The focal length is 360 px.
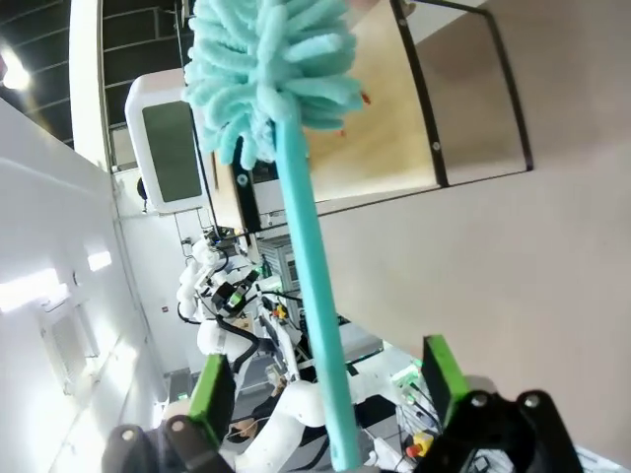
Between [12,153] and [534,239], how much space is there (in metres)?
3.80

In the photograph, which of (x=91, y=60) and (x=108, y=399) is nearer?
(x=108, y=399)

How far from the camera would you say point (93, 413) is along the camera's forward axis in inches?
112.42

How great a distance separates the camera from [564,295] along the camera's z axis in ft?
1.16

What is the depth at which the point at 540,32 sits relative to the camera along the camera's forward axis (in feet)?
0.91

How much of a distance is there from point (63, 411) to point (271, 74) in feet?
10.82

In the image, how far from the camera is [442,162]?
31.3 cm

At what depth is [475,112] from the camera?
42.5 cm

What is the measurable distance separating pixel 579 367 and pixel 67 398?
3450mm

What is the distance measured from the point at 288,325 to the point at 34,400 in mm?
2294

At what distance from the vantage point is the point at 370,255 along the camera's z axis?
879mm

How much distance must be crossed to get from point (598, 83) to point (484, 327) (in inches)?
16.34

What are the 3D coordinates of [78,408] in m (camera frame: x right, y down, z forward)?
(-2.117, 1.475, 2.585)

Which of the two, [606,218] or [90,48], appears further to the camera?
[90,48]

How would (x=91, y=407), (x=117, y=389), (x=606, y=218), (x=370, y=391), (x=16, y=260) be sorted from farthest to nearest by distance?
(x=117, y=389) > (x=91, y=407) > (x=16, y=260) > (x=370, y=391) > (x=606, y=218)

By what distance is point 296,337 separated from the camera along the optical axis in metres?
3.16

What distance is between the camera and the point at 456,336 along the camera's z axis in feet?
1.99

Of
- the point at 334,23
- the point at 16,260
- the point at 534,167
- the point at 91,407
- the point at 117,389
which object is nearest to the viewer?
the point at 334,23

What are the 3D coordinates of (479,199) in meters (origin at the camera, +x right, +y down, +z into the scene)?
(0.246, -0.070, 0.478)

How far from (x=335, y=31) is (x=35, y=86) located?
6237 mm

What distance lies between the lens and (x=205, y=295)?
1.00m

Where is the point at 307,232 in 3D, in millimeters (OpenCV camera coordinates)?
(-1, -6, 142)
